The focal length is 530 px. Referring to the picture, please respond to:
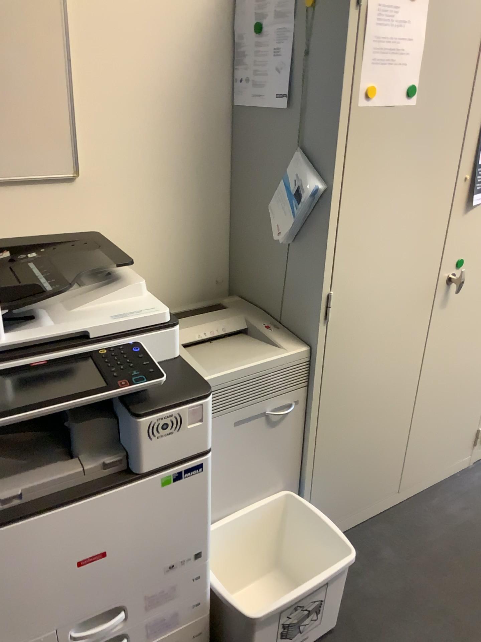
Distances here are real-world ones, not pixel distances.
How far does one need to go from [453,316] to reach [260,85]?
1.02 m

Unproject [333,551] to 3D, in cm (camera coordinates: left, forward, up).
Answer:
(-28, 161, -72)

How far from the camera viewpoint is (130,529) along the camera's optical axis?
1155 millimetres

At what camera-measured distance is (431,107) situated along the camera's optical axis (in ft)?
4.88

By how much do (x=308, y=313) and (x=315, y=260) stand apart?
0.16 metres

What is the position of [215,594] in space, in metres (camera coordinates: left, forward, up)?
(0.06, 1.39, -0.73)

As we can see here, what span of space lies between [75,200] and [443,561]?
5.70 ft

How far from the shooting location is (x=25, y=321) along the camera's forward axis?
3.82 ft

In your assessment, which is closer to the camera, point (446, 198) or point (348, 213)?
point (348, 213)

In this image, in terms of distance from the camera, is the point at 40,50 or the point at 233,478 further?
the point at 233,478

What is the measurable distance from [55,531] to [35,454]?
16 cm

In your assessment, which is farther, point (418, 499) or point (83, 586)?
point (418, 499)

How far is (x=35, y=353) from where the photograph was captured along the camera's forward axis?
1.09 metres

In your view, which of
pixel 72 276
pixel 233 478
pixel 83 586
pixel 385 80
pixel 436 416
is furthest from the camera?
pixel 436 416

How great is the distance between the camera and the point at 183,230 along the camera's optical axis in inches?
69.8

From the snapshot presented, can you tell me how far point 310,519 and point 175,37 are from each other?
59.1 inches

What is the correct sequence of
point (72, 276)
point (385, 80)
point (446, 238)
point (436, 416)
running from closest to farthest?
point (72, 276) < point (385, 80) < point (446, 238) < point (436, 416)

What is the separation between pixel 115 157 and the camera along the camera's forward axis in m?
1.57

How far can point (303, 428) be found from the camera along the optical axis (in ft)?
5.56

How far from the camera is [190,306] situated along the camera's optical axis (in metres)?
1.84

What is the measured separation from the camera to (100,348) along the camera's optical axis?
1147 mm

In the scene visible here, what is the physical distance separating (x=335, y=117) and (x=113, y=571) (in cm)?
120

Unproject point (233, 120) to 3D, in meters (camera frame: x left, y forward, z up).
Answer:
(0.02, 1.70, 0.62)
